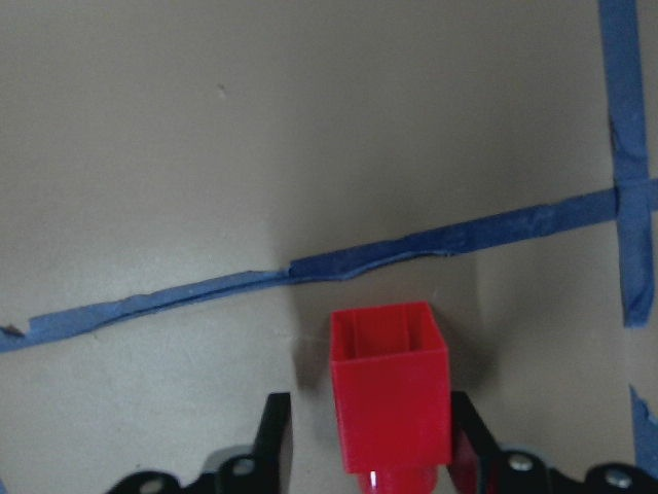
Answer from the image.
Question: How far does the spot at (210, 380) lie from the point of view of this shot? Tell me briefly.
Answer: About 16.6 cm from the camera.

Question: How distant is the spot at (124, 170) from the spot at (210, 380)? Answer in a sentence.
Answer: It comes to 7.5 cm.

Question: Give me the direct distance from the spot at (484, 453) to the spot at (395, 319). Tell me briefly.
Answer: Just about 4.7 cm.

Question: How far away does the spot at (124, 170) sit from the point where this was shot? Answer in a sentence.
Answer: That's 14.6 cm.

Question: please estimate depth for the spot at (65, 157)
Tell me briefly.
Answer: 14.6 cm from the camera.

Question: From where this photo was taken, how far away is the spot at (102, 177)? Tell me briefly.
Answer: 14.7 cm from the camera.

